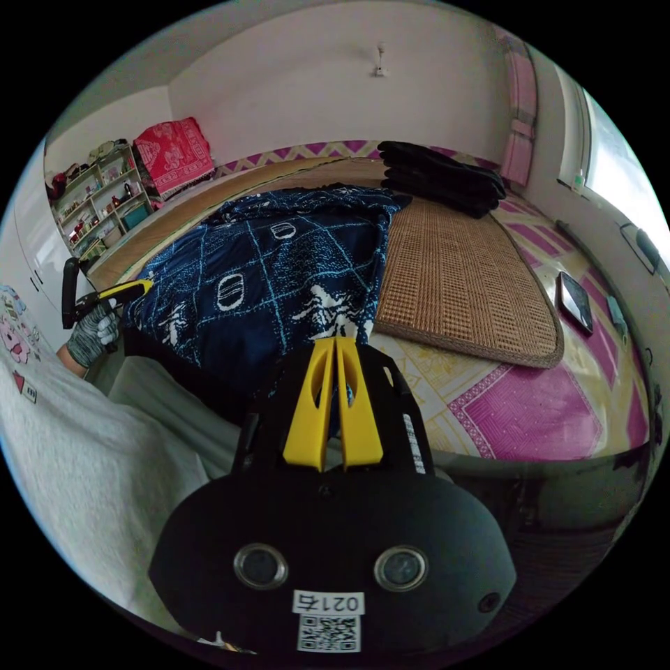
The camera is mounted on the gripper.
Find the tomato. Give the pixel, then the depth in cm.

Can't see any tomato.

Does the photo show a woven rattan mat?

Yes.

